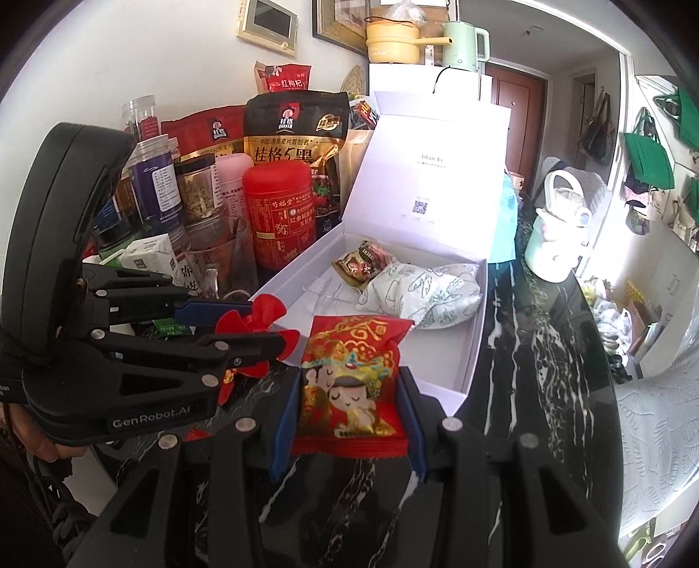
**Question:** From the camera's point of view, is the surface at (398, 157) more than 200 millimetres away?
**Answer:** Yes.

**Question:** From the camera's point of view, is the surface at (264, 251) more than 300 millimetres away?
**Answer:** Yes.

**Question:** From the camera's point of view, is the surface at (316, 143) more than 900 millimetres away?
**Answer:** No.

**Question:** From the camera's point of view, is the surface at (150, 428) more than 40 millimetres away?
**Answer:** Yes.

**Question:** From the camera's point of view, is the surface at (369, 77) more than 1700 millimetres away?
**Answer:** No.

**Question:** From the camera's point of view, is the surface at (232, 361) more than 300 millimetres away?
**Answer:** No.

